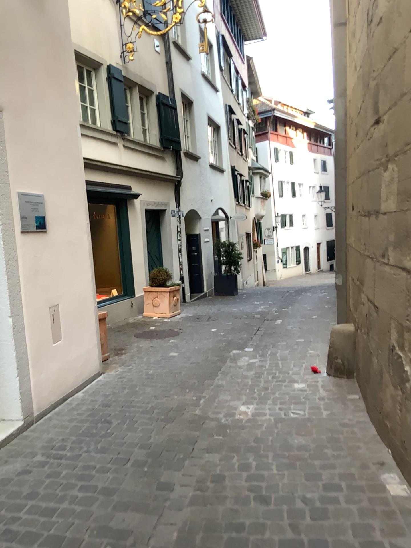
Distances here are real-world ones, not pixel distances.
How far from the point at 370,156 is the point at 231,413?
2.10m

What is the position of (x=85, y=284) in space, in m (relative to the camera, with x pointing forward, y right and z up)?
(4.37, -1.15, -0.16)

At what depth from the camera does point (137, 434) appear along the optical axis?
3.12m

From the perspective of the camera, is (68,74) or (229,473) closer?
(229,473)

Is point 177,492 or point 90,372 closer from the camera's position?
point 177,492

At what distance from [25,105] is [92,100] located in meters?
1.43

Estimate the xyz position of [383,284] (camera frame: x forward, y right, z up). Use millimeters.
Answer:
(2816, 1109, -104)

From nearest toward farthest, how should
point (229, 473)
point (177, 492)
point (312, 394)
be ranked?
point (177, 492), point (229, 473), point (312, 394)

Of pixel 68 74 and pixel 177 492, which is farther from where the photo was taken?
pixel 68 74

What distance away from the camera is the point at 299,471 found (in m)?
2.52

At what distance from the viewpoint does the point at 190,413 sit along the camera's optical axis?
3496 mm

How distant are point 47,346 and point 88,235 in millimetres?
1255

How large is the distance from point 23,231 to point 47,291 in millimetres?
547

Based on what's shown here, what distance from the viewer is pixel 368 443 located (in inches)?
109

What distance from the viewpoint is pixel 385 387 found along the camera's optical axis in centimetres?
271

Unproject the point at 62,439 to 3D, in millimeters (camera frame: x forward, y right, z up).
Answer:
(3064, -963, -1154)

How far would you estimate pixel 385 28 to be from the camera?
2.55 meters

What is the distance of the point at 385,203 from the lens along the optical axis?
2.72 meters

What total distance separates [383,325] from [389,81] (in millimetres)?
1415

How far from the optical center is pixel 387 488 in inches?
89.1

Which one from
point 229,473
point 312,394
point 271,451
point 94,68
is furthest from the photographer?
point 94,68

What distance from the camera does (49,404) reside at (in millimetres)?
3615

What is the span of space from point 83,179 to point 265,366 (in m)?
2.59
